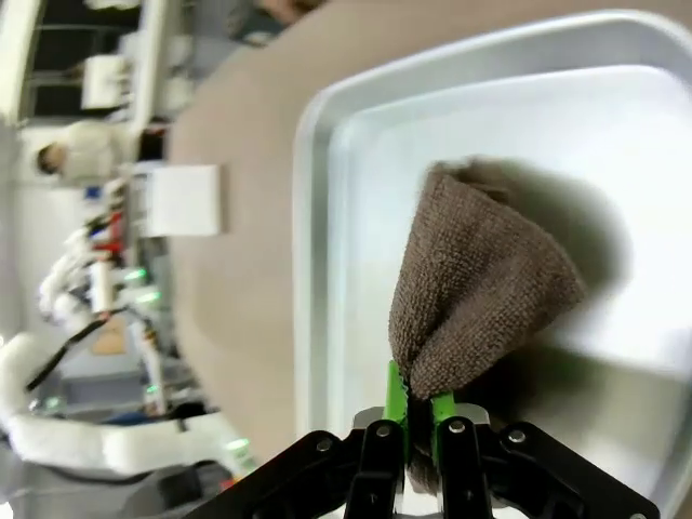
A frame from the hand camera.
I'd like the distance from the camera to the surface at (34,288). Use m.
~4.21 m
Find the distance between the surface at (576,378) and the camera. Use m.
~0.16 m
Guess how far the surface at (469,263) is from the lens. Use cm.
~12 cm
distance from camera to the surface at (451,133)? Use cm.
~21 cm
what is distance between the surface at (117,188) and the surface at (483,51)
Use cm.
~237 cm
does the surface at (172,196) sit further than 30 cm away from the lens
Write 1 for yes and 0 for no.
1
